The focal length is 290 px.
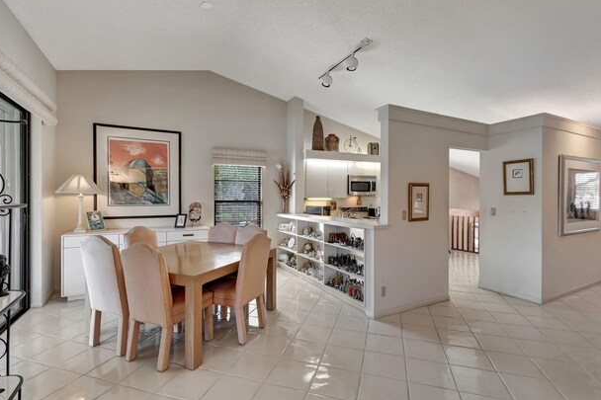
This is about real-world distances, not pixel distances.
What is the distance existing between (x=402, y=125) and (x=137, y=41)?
3.28 meters

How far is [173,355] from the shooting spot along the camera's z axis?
235cm

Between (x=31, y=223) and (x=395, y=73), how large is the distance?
4.61 m

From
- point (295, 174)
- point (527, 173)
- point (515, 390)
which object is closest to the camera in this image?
point (515, 390)

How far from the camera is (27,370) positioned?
2104 millimetres

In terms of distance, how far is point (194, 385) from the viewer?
1.97 meters

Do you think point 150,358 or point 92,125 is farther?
point 92,125

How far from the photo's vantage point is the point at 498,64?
2.95 m

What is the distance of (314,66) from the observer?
155 inches

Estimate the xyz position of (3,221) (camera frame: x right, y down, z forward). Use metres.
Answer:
(-2.89, 0.21, 2.83)

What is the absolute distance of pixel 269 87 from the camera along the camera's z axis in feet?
16.5

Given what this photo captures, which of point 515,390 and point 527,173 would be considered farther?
point 527,173

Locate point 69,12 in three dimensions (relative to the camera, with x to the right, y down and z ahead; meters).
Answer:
(-2.18, -1.77, 2.76)

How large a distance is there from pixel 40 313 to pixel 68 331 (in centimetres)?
76

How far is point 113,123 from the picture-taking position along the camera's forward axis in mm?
4161

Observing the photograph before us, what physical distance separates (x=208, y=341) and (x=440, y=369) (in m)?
1.92

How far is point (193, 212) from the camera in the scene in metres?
4.62

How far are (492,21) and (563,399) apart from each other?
2832mm

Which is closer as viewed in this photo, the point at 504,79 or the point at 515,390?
the point at 515,390

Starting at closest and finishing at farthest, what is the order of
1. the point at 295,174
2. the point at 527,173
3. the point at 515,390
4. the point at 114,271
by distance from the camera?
the point at 515,390 → the point at 114,271 → the point at 527,173 → the point at 295,174

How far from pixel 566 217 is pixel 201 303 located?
4.40m

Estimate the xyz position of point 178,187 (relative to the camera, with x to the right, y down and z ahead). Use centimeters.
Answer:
(-194, -20, 461)

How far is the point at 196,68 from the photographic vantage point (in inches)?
182
